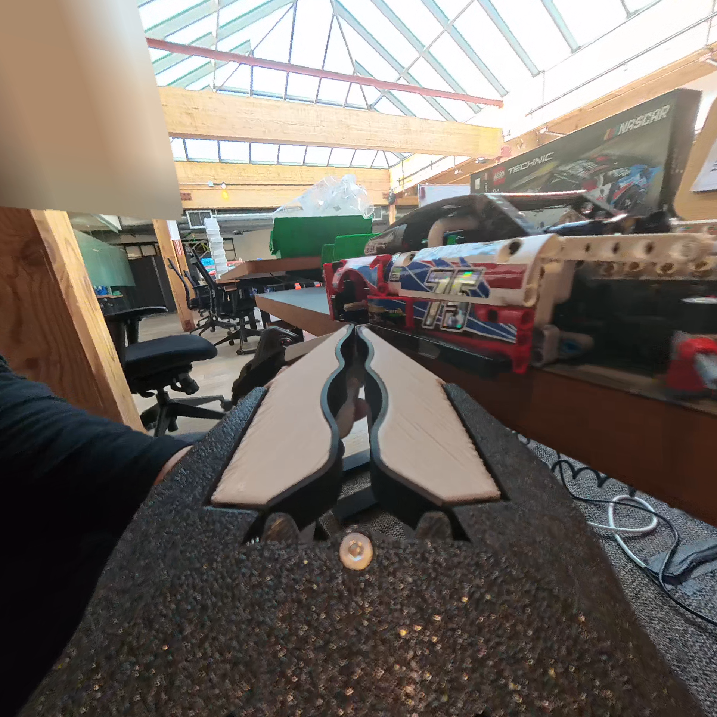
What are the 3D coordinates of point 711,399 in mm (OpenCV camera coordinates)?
(96, 11, 82)

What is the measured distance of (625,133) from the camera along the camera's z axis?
21.44 inches

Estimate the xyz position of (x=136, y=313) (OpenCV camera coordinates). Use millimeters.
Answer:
(-762, -156, 1033)

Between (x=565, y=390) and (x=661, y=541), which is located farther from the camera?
(x=661, y=541)

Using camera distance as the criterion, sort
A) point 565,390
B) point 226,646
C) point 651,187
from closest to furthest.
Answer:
1. point 226,646
2. point 565,390
3. point 651,187

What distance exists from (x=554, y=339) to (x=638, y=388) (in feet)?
0.094

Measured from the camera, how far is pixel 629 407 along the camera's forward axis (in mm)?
91

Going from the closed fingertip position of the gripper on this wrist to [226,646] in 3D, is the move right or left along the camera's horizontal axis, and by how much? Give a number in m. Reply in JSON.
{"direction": "left", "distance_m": 0.018}

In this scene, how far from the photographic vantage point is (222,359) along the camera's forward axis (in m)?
2.889

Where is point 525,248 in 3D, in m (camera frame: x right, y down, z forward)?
(0.056, -0.037, 0.102)

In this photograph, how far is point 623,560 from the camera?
70.5 cm

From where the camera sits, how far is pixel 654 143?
51.2cm

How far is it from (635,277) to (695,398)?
4.4 centimetres

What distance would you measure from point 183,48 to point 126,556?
5.968m

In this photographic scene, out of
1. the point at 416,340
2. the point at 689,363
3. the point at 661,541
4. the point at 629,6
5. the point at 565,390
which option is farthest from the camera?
the point at 629,6

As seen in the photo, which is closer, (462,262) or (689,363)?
(689,363)

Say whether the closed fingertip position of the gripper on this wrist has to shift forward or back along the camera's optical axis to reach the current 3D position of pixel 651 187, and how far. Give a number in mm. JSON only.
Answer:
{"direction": "forward", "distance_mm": 376}

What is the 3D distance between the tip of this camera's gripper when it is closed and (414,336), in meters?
0.029

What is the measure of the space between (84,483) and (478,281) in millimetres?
298

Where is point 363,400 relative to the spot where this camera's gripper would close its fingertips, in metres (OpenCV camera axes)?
(0.004, 0.045, 0.069)

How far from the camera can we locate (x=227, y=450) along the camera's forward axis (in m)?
0.074

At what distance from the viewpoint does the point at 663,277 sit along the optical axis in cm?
9.7

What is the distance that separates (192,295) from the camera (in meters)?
4.553

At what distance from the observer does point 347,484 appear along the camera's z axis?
1.042 m

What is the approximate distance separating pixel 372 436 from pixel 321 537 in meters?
0.181

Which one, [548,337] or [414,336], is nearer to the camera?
[548,337]

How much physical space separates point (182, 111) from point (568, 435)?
5.968 meters
